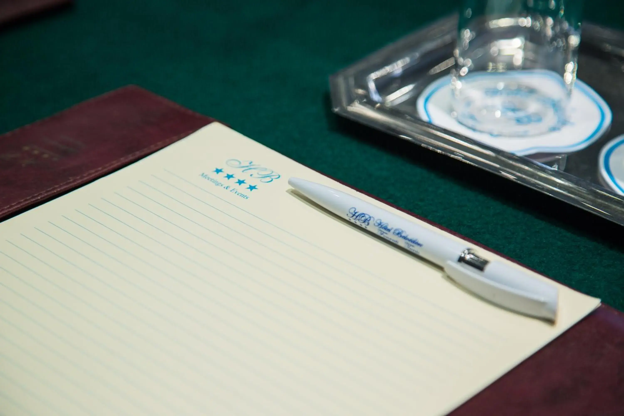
The white ballpoint pen at (443, 254): how long? No need to be exact.
Approx. 0.12 m.
How big is the pen barrel at (383, 222) along its longest side? No need to be exact.
Approx. 0.08 m.
how long is the clear glass base at (508, 107) actually, not in the image
No need to be exact.
Approx. 0.06 m.
Which is physically bigger? the white coaster at (549, 142) or the pen clip at (508, 289)
The white coaster.
How wide must the gripper open to fit around the white ballpoint pen at (443, 254)? No need to be exact.
Approx. 0.01 m.
Which of these is closer to the viewer: the pen clip at (508, 289) or the white coaster at (549, 142)?
The pen clip.
For my lab report, what is the width of the pen barrel at (383, 222)? No need to be exact.
Approx. 0.01 m.
Determine the distance from the pen clip at (508, 289) to the white coaster at (549, 142). No need to be exact.
Approx. 0.14 m.
